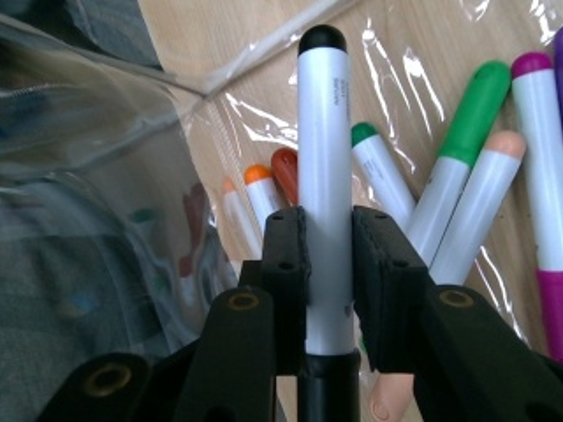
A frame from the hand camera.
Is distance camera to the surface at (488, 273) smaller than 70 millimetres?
nope
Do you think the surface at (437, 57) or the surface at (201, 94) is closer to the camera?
the surface at (437, 57)
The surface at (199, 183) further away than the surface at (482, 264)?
yep
